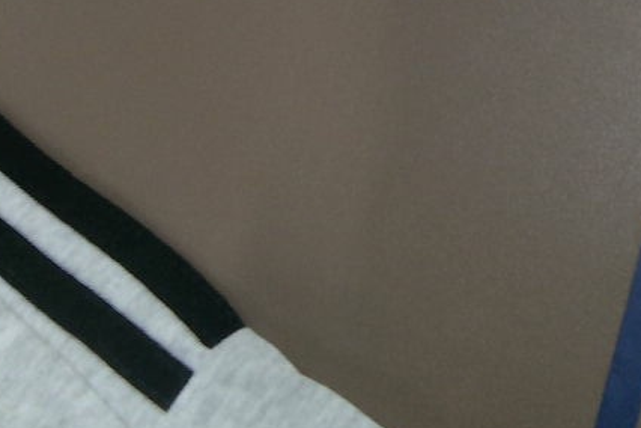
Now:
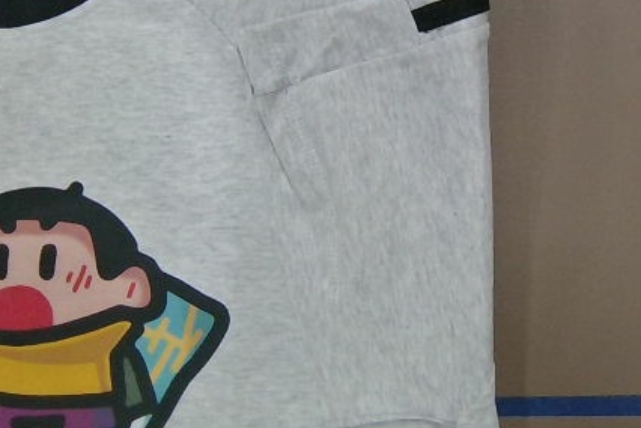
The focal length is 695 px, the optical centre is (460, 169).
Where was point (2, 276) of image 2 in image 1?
out of view
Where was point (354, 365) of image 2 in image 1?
out of view
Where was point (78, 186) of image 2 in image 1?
out of view
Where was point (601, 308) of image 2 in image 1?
out of view
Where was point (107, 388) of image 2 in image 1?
out of view
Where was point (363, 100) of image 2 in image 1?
out of view
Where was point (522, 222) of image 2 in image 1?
out of view
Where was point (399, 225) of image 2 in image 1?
out of view
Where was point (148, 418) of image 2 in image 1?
out of view
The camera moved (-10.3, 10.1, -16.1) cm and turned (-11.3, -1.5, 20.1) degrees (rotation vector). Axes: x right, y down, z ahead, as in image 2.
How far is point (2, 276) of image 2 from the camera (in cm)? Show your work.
Same point in image 1: out of view, so can't triangulate
Depth: about 37.4 cm
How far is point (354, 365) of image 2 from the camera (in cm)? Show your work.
Same point in image 1: out of view, so can't triangulate
Depth: about 35.2 cm
